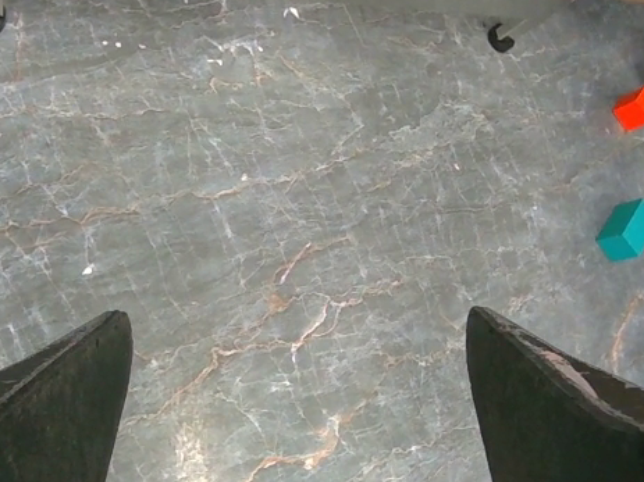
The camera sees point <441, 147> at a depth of 44.1 centimeters.
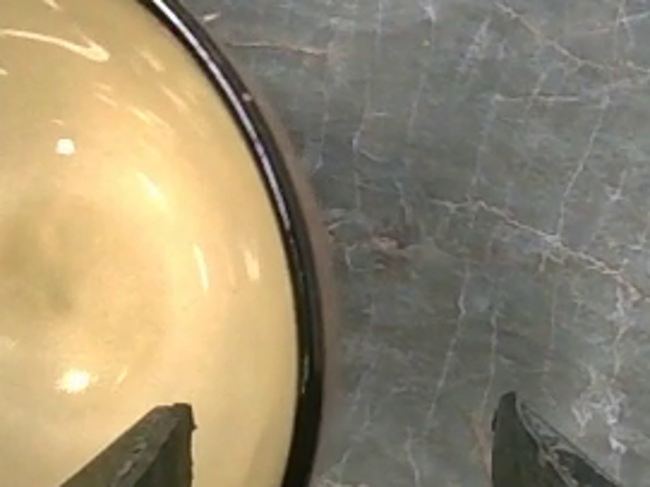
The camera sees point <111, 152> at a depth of 19.2 centimeters.
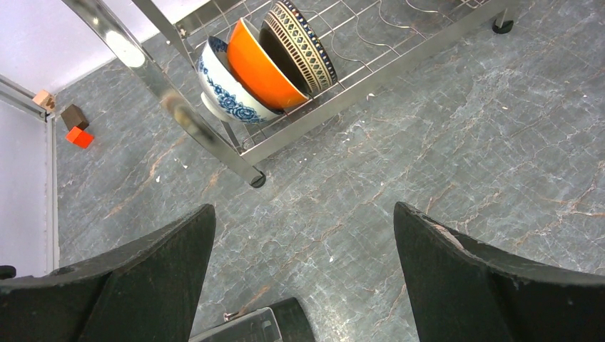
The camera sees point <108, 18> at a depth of 22.4 centimeters.
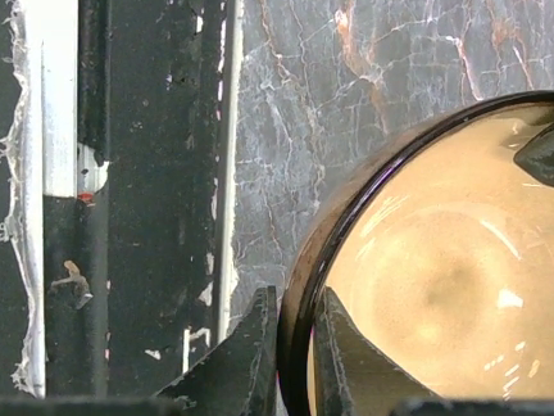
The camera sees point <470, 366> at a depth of 18.6 centimeters.
